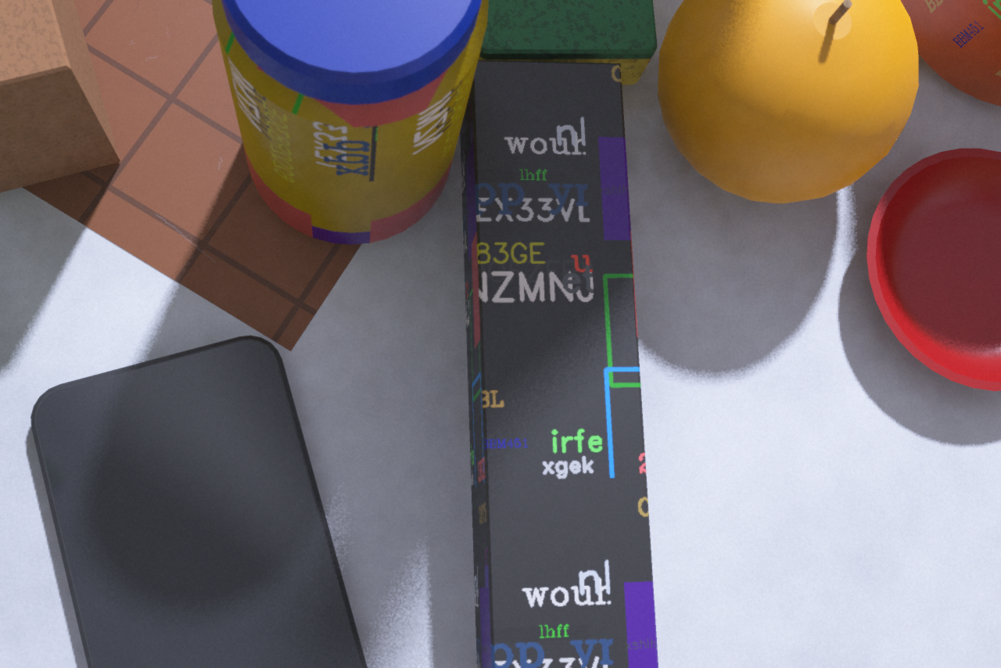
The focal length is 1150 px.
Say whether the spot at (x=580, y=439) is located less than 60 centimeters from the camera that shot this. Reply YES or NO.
YES

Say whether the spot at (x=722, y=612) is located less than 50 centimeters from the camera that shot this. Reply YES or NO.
YES

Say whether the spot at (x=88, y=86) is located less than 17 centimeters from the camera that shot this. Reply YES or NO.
NO

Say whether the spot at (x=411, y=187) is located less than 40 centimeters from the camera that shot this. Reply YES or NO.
YES

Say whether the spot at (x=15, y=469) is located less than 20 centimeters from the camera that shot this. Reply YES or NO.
NO

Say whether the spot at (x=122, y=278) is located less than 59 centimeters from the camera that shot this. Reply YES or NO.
YES

